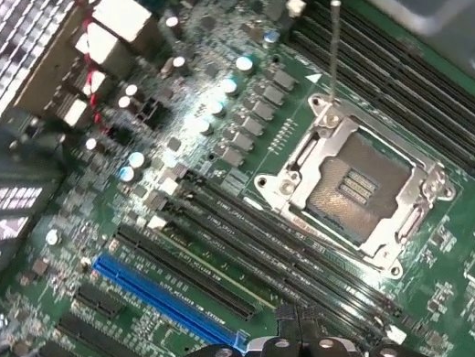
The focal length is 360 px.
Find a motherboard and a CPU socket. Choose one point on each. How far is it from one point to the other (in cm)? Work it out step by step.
Motherboard: at (256, 194), depth ≈ 20.9 cm
CPU socket: at (357, 188), depth ≈ 21.0 cm
Gap across the image ≈ 5.9 cm
Depth gap = 21.0 − 20.9 = 0.1 cm
Distance = √(gap across the image² + depth gap²) = √(5.9² + 0.1²) = 5.9 cm
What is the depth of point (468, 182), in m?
0.214
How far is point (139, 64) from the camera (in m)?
0.203
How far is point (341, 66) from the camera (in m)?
0.203
